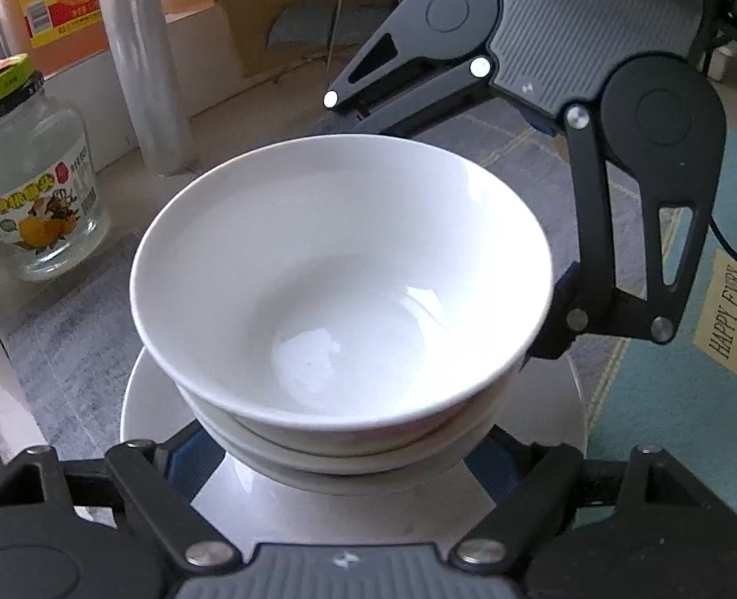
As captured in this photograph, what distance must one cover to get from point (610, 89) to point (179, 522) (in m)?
0.154

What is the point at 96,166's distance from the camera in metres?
0.363

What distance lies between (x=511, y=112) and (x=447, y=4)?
0.311 metres

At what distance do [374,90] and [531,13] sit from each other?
6.9 centimetres

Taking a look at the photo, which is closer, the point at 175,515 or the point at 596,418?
the point at 175,515

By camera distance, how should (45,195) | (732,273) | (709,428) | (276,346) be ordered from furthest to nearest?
(732,273) > (45,195) > (709,428) > (276,346)

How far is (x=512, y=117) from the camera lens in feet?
1.358

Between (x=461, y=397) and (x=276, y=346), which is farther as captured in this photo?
(x=276, y=346)

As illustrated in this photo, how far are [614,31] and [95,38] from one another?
0.392 meters

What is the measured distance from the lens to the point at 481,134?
1.274ft

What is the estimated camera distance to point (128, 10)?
0.822ft

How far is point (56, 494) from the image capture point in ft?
0.216

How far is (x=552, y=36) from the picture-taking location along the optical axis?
0.124 m

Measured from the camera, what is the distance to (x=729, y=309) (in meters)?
0.253

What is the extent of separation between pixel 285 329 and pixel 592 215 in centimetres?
10.4

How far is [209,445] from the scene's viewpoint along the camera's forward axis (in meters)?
0.119

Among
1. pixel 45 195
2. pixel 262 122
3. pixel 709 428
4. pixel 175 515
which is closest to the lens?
pixel 175 515

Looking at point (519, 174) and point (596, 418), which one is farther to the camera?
point (519, 174)

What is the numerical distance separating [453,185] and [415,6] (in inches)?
2.99

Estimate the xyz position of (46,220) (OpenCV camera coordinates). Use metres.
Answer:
(-0.214, -0.054, 0.250)

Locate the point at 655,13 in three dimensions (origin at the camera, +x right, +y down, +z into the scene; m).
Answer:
(0.089, -0.087, 0.100)

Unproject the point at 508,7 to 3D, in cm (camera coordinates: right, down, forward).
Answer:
(4.9, -10.0, 13.0)

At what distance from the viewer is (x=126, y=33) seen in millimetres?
261
